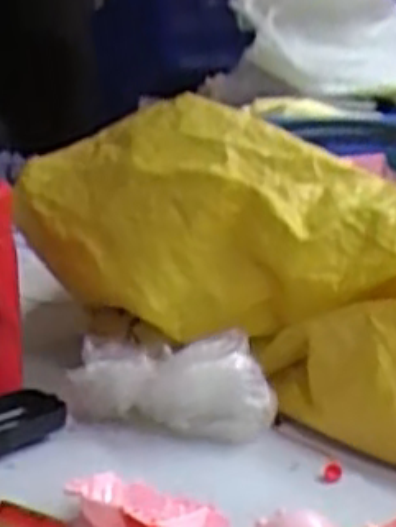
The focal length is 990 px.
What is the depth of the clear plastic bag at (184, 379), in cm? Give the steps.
Endpoints: (72, 395), (271, 387)
Actual span: about 14.9 cm
Span in pixels = sqrt((271 - 72)^2 + (395 - 387)^2) = 199 px
Distance = focal length * actual span / span in pixels = 990 * 14.9 / 199 = 74.1 cm
